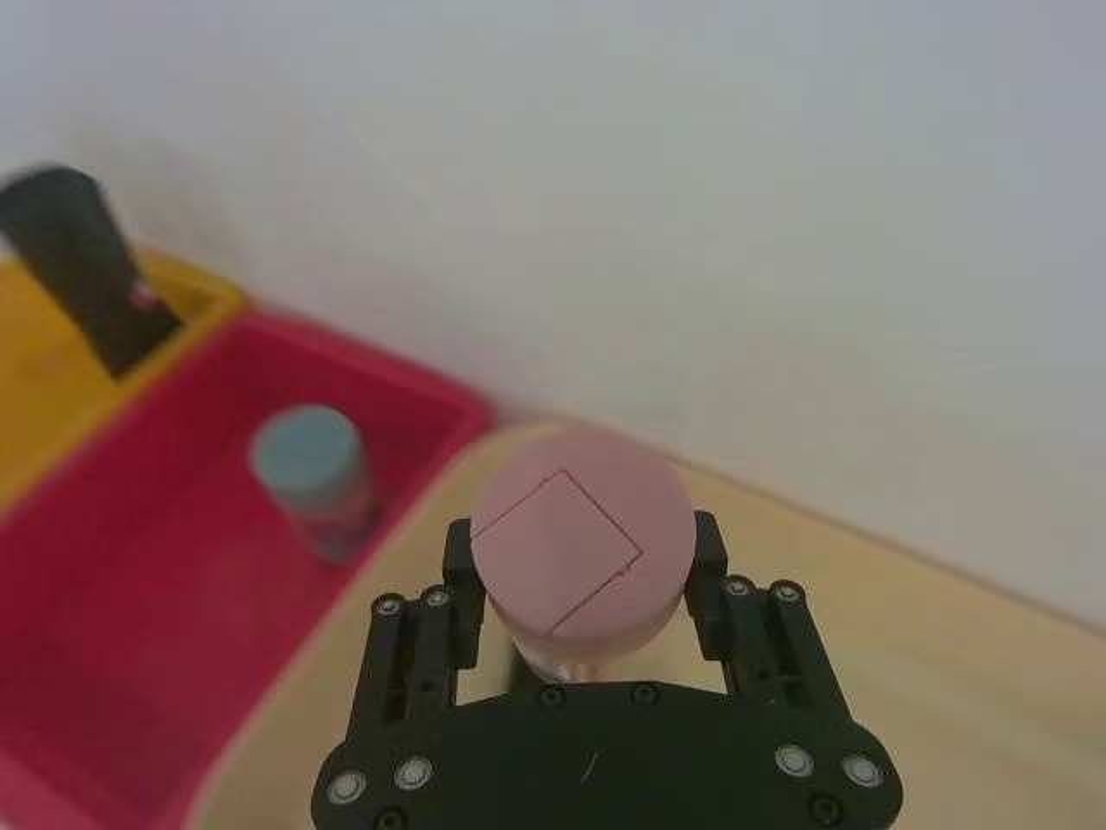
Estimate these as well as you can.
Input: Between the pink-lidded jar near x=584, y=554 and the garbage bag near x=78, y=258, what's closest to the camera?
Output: the pink-lidded jar
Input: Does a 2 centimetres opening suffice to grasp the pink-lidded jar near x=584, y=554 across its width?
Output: no
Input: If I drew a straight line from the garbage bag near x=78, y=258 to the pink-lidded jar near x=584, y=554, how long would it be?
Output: approximately 13.0 inches
